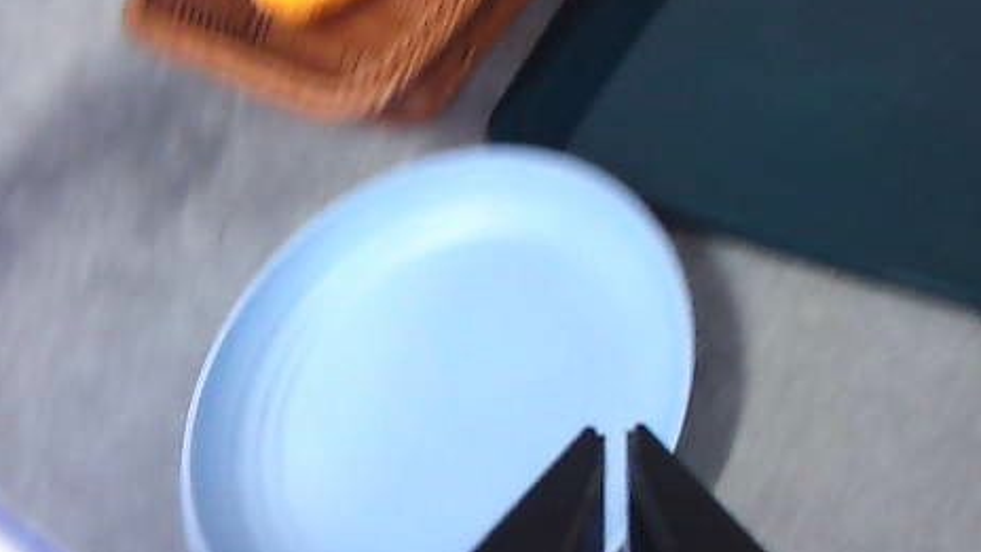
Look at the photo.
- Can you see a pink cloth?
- no
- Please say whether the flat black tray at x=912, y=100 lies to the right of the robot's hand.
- yes
